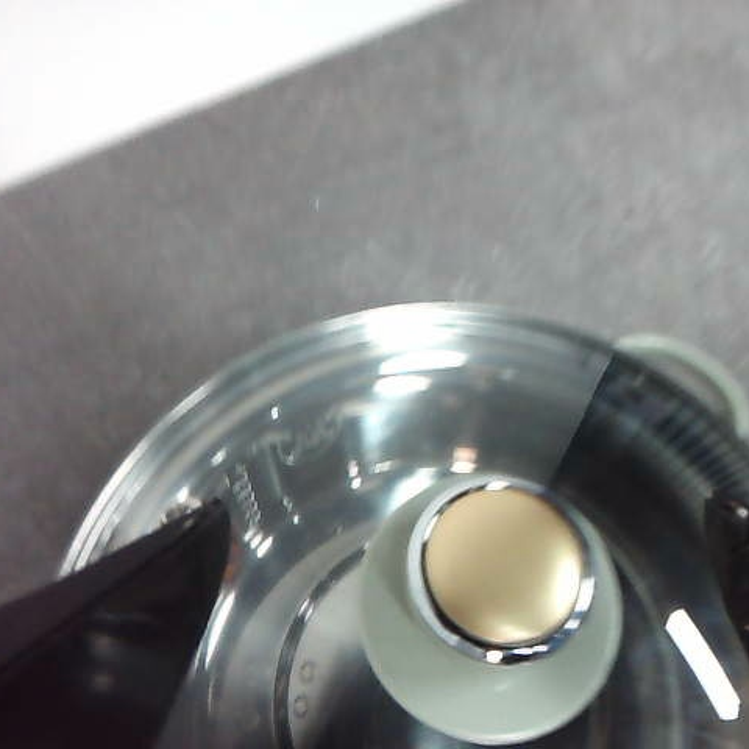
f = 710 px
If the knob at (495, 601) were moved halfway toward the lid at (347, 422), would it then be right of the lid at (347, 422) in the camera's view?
yes

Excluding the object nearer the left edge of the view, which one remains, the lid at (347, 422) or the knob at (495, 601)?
the knob

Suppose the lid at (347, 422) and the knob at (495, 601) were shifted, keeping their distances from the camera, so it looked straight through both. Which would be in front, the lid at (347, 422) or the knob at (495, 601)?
the knob

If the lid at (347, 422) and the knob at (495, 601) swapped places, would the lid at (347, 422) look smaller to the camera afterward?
no

